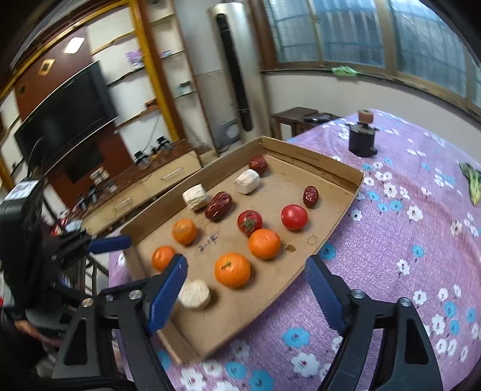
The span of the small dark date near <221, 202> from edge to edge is 26mm.
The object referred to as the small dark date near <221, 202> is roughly 42mm long.
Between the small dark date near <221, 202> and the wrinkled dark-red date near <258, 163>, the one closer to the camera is the small dark date.
